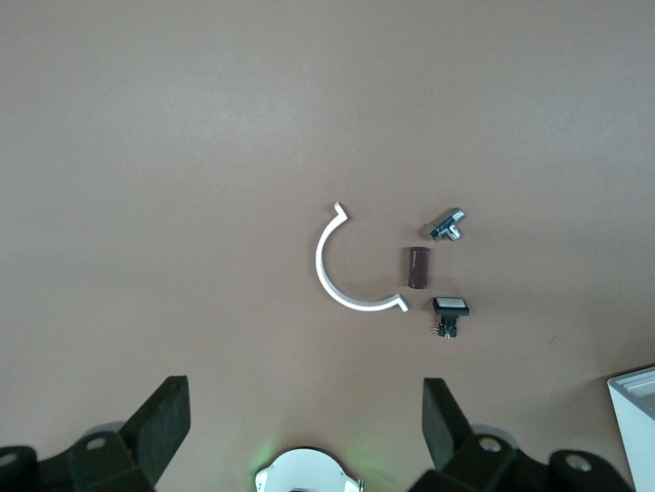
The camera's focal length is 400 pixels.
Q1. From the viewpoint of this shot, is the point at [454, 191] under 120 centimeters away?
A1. yes

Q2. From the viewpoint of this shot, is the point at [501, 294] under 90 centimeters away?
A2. yes

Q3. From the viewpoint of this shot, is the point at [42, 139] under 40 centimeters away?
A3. no

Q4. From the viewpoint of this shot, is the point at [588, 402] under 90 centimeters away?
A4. yes

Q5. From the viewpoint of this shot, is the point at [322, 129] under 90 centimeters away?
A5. yes

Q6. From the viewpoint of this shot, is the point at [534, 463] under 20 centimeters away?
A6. yes

